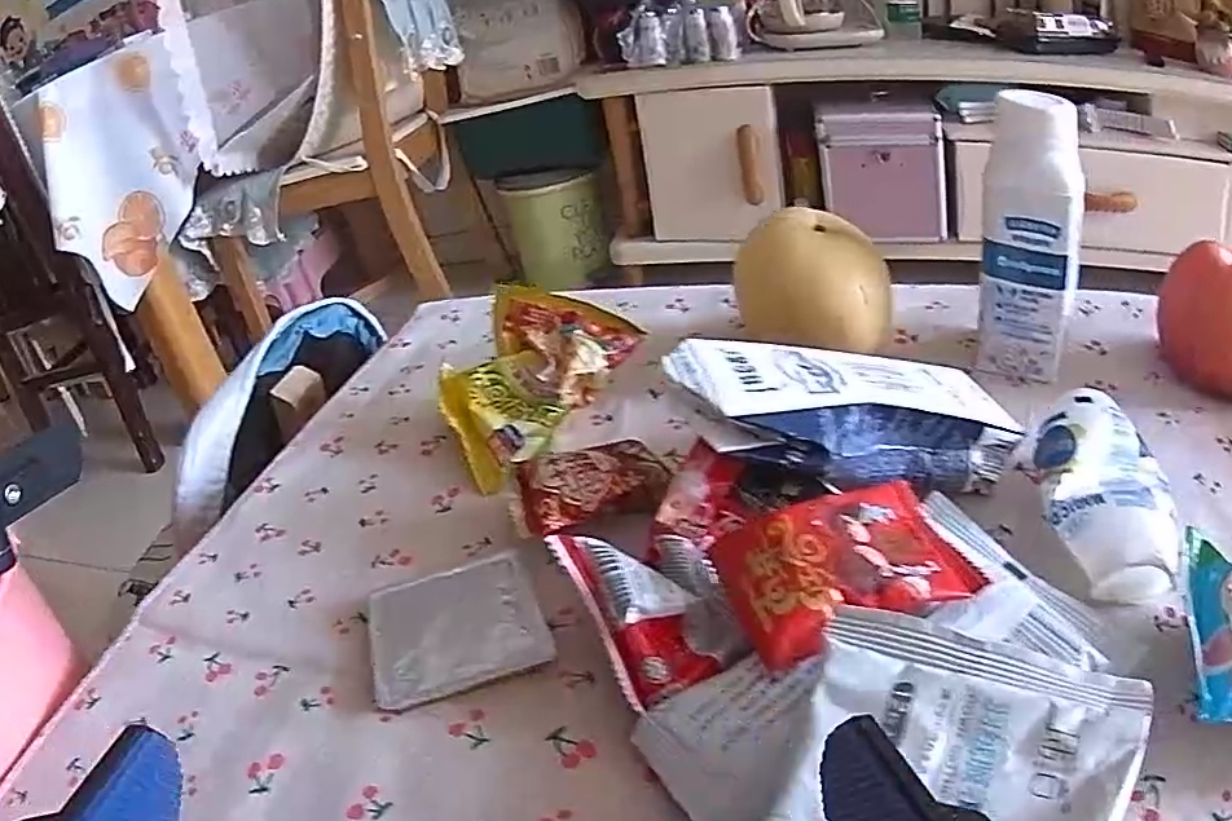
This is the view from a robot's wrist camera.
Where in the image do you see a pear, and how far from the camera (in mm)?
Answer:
(814, 274), 329 millimetres
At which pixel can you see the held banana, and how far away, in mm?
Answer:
No held banana in view, so I can't say.
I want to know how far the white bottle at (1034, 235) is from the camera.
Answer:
279 millimetres
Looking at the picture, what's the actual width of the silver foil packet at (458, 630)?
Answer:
64 millimetres
